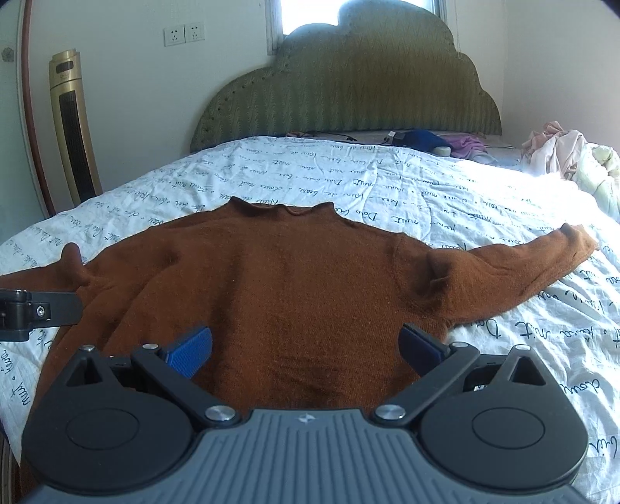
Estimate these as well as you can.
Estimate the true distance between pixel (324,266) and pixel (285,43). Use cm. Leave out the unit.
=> 118.4
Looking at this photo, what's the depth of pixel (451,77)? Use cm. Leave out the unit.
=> 136.2
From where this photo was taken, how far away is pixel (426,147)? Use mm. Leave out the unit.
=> 1026
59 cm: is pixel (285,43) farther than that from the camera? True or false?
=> True.
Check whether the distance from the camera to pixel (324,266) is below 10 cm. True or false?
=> False.
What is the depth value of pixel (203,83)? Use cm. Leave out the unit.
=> 100.7
